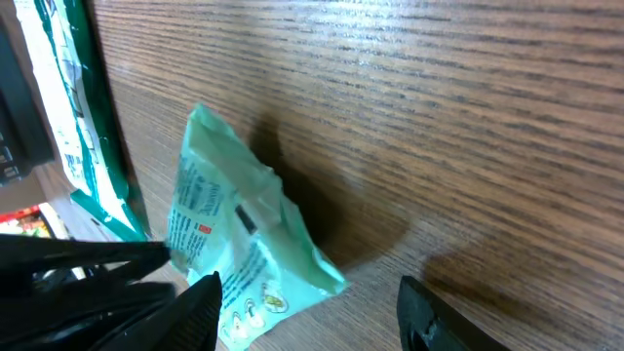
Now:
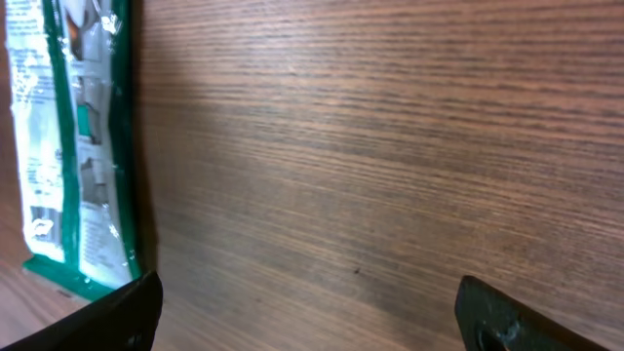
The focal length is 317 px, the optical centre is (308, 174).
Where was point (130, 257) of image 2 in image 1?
[122, 202]
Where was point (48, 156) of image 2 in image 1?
[64, 116]
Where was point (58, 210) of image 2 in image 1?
[81, 158]
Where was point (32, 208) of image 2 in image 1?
[66, 155]
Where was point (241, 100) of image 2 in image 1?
[161, 92]
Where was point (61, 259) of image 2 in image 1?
[90, 196]
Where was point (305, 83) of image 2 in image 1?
[194, 86]
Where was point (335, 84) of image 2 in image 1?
[212, 91]
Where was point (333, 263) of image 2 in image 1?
hidden
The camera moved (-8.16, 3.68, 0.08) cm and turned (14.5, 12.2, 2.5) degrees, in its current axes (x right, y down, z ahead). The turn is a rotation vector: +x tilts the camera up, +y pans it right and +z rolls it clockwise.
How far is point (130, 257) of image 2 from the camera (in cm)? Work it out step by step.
Same point in image 1: (122, 202)
Lens distortion: small
Without the rotation = (122, 202) rotated by (-14.5, -12.2, -2.5) degrees = (2, 312)
Disparity in x = 2 − 130 = -128 px
Pixels from centre = 2 − 308 = -306 px
Depth = (focal length × move right − pixels from centre × move ahead) / disparity = (317 × (-8.16) − (-306) × 0.08) / (-128) = (-2586.72 − (-24.48)) / (-128) = -2562.24 / (-128) = 20.0 cm
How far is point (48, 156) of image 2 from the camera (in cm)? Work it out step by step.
Same point in image 1: (64, 116)
Lens distortion: small
Without the rotation = (64, 116) rotated by (-14.5, -12.2, -2.5) degrees = (-64, 208)
Disparity in x = -64 − 48 = -112 px
Pixels from centre = -64 − 308 = -372 px
Depth = (focal length × move right − pixels from centre × move ahead) / disparity = (317 × (-8.16) − (-372) × 0.08) / (-112) = (-2586.72 − (-29.76)) / (-112) = -2556.96 / (-112) = 22.8 cm
